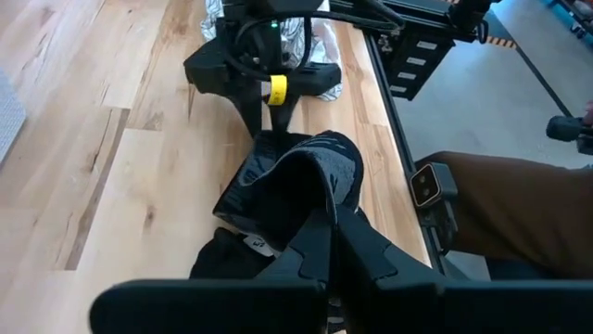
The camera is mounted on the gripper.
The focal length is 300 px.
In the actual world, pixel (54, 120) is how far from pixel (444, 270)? 48.1 centimeters
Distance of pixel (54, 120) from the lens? 33.5 centimeters
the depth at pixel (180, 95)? 40.1 centimeters
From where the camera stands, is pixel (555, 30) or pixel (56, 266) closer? pixel (56, 266)
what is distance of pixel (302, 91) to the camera 30.3 centimeters
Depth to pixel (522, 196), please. 61.3 centimeters
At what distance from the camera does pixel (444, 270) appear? 35.0 centimeters
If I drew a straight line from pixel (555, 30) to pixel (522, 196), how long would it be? 309.2 centimeters
